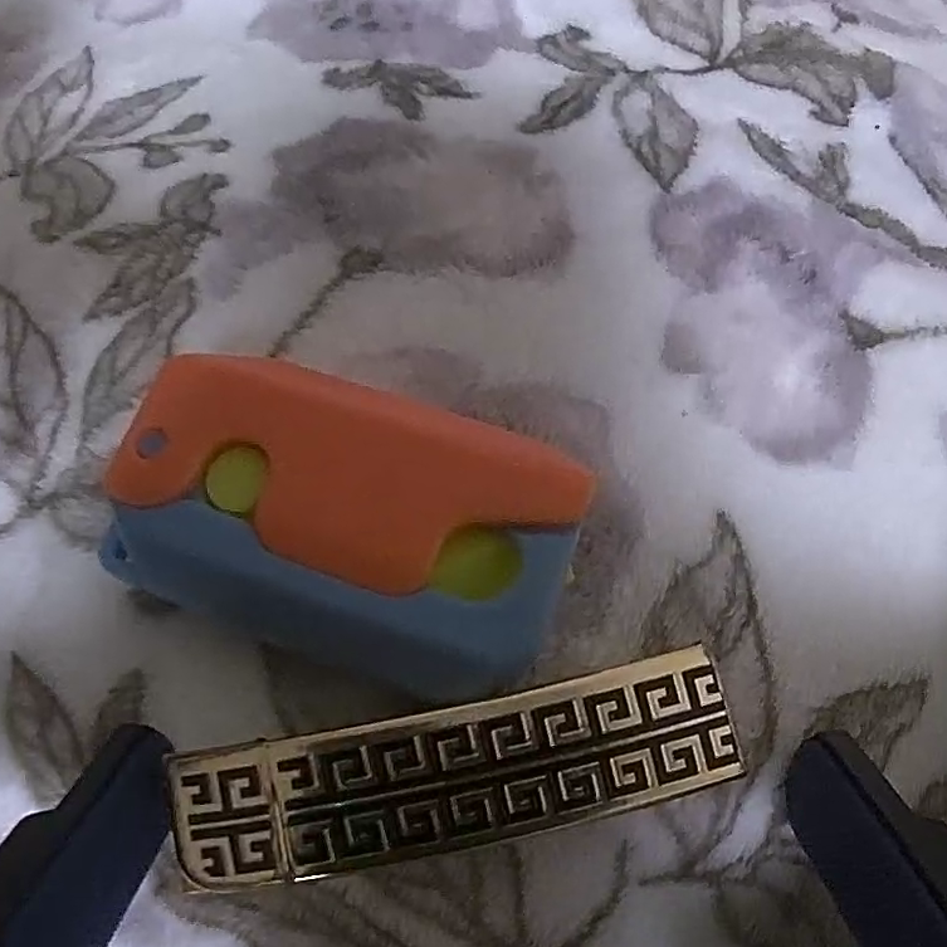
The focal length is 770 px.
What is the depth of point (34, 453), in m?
0.131
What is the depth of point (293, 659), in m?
0.119
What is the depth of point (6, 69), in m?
0.180
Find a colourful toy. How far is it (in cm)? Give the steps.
Location: (395, 538)
Endpoints: (294, 650), (380, 392)
Apparent size = sqrt((380 - 294)^2 + (650 - 392)^2) = 272 px
True size ≈ 4.0 cm
Depth = focal length * true size / apparent size = 770 * 4.0 / 272 = 11.3 cm
